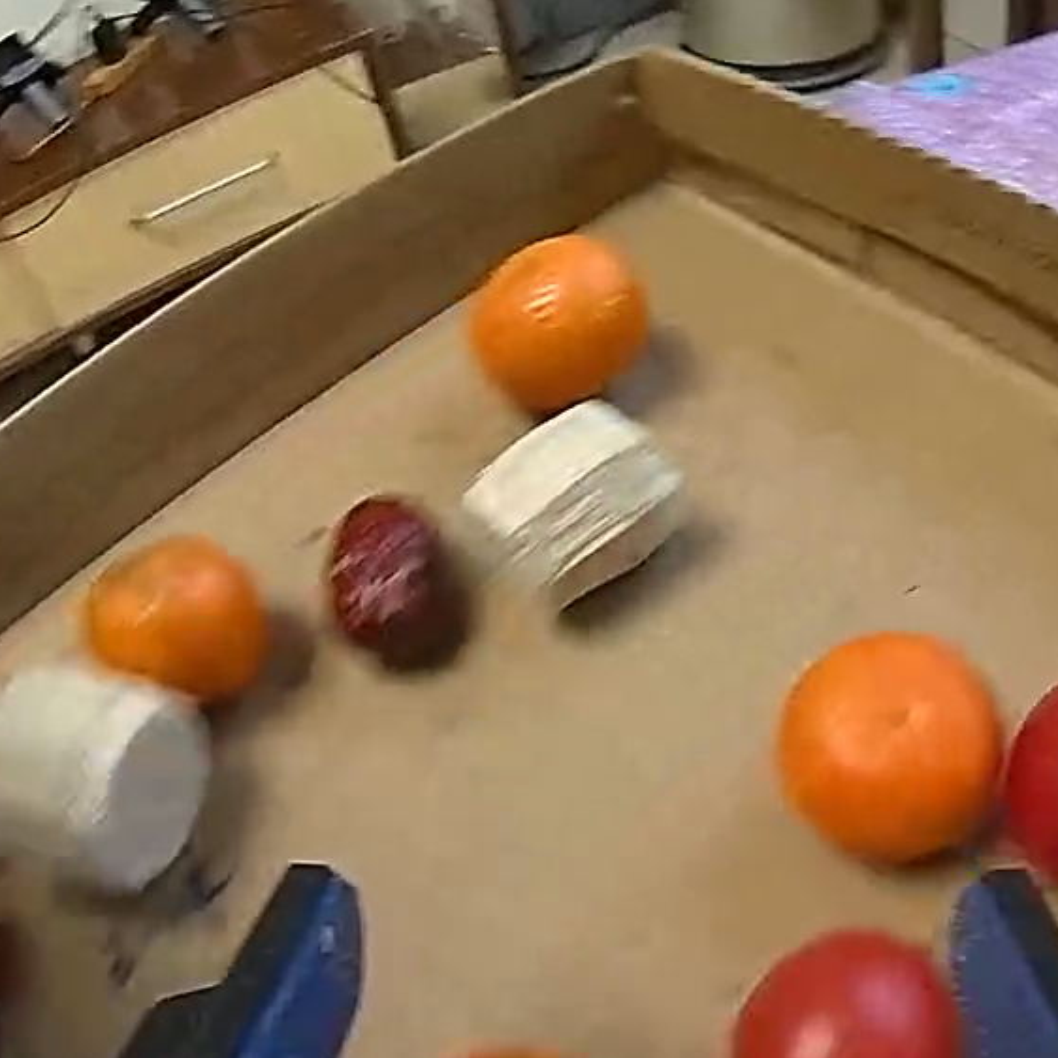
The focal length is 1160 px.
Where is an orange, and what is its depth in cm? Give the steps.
Pixel: (885, 731)
Opposite edges: (888, 633), (888, 861)
Size in pixels = 861 - 633 = 228 px
Actual size ≈ 3.3 cm
Distance = focal length × actual size / size in pixels = 1160 × 3.3 / 228 = 16.8 cm
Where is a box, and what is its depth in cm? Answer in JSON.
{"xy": [927, 407], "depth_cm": 23.1}
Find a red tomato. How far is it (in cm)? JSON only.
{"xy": [844, 1036], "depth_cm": 13.5}
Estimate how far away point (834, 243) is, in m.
0.26
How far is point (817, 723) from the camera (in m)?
0.17
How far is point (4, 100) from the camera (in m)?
1.49
